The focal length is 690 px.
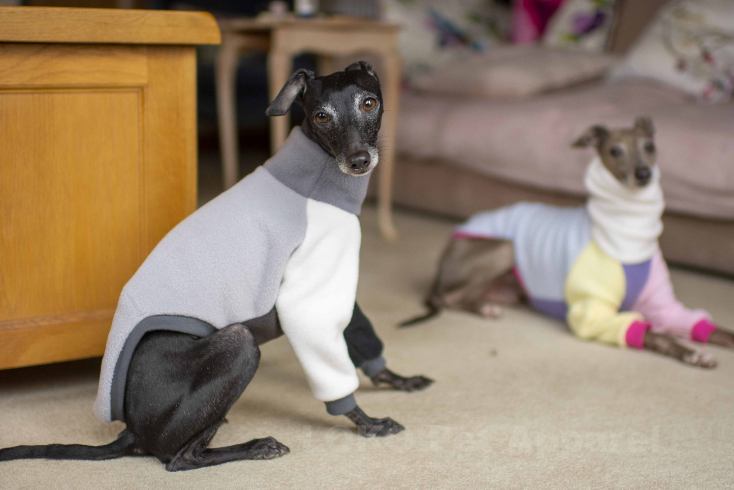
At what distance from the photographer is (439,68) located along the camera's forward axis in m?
3.61

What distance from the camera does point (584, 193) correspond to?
2.83 metres

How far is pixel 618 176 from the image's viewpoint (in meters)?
2.00

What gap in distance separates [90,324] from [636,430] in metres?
1.24

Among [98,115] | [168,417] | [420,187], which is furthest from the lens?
[420,187]

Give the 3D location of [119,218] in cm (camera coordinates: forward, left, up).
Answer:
(156, 56, 6)

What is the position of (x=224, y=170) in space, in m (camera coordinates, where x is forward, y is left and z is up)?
(3.70, 0.77, 0.40)

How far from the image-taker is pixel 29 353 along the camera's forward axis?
153 centimetres

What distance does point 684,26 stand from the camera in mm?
3207

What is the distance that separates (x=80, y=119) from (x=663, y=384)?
152 centimetres

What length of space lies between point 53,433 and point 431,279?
5.07 feet

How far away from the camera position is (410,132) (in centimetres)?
351

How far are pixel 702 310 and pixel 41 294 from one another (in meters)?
1.91

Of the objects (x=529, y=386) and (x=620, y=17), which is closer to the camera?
(x=529, y=386)

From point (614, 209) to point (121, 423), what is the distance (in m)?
1.44

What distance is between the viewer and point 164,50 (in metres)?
1.52

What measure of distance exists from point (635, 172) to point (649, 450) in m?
0.86

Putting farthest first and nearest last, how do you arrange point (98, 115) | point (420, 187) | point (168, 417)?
point (420, 187)
point (98, 115)
point (168, 417)

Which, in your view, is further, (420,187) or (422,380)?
(420,187)

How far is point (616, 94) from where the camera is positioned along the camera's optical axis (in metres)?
3.07

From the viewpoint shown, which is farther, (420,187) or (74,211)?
(420,187)

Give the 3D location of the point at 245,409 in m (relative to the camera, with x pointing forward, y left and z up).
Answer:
(1.57, 0.28, -0.38)

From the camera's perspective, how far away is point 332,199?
4.48ft
